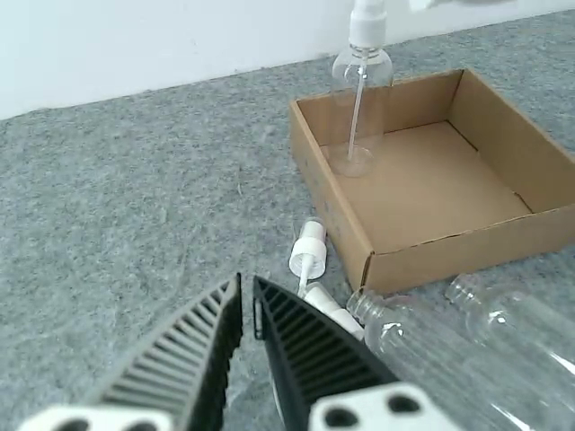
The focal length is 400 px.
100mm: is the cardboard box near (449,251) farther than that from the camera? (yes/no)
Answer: yes
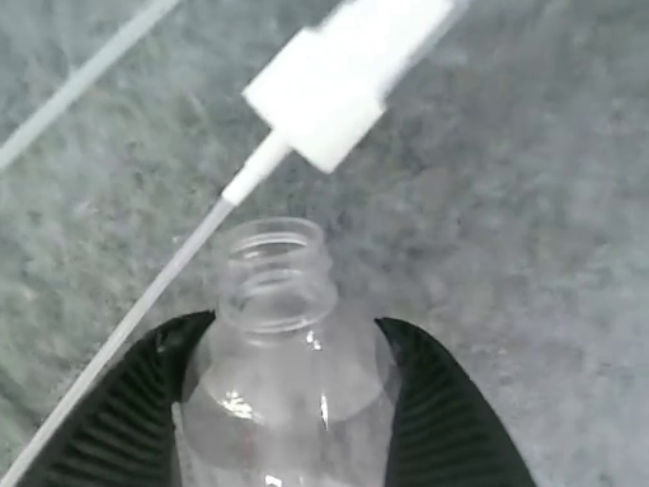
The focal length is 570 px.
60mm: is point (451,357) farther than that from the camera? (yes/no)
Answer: yes
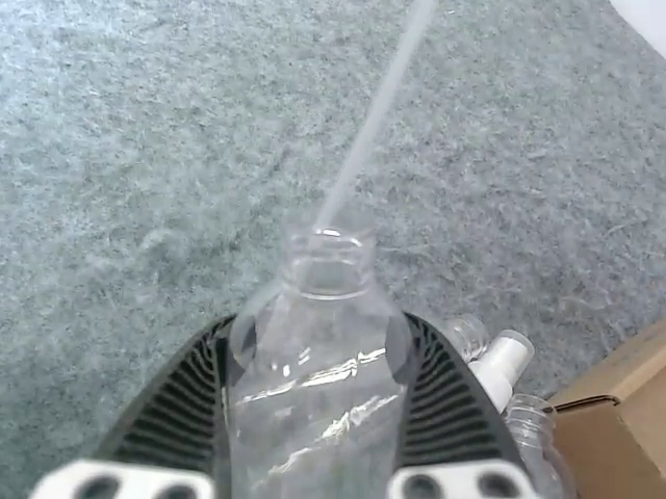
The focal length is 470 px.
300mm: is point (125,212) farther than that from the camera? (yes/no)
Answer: no
